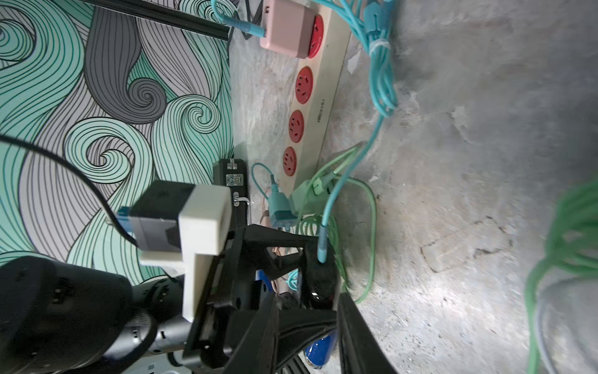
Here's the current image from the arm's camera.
What distance is the power strip at 310,106 from the robot's fingertips in centimeters? Round it.

19

